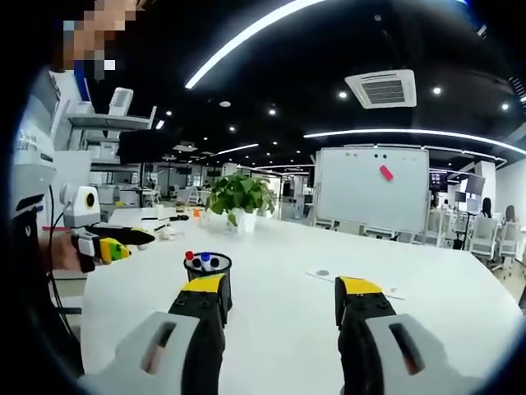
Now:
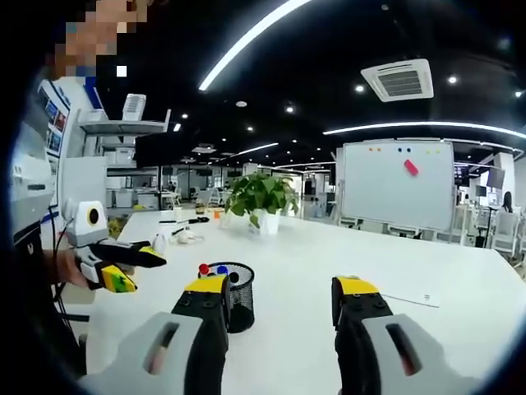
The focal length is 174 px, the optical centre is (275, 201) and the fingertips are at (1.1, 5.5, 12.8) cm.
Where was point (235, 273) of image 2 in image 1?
[215, 259]
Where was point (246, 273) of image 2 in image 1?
[225, 261]
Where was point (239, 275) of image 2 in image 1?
[219, 262]
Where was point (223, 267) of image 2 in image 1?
[207, 255]
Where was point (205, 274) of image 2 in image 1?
[190, 260]
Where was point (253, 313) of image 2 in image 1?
[232, 298]
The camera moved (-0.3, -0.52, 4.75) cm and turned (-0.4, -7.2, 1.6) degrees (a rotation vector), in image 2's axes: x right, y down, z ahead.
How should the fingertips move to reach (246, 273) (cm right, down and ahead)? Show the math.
Same point in image 1: (225, 261)
Lens distortion: small
Corrected for the turn = (225, 261) rotated by (0.4, 7.2, -1.6) degrees = (250, 259)
Parallax in y = 259 − 273 = -14 px
Pixels from centre = 259 − 201 = 58 px
Depth = (focal length × move down − pixels from centre × move ahead) / parallax = (174 × (-0.52) − 58 × 4.75) / (-14) = (-90.48 − 275.5) / (-14) = -365.98 / (-14) = 26.1 cm
Right of the camera ≈ -4.7 cm
Down from the camera ≈ 11.5 cm
Offset = (right, down, depth) − fingertips = (-4.7, 11.5, 26.1) − (1.1, 5.5, 12.8) = (-5.8, 6.0, 13.3) cm
Is that point where the fingertips would close? no
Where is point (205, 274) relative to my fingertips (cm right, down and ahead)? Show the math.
Same point in image 1: (190, 260)
Lens distortion: too large to triangulate
Estimated depth ≈ 20.6 cm
Right of the camera ≈ -9.3 cm
Down from the camera ≈ 9.7 cm
Offset = (right, down, depth) − fingertips = (-9.3, 9.7, 20.6) − (1.1, 5.5, 12.8) = (-10.4, 4.2, 7.8) cm
Is that point where the fingertips would close? no
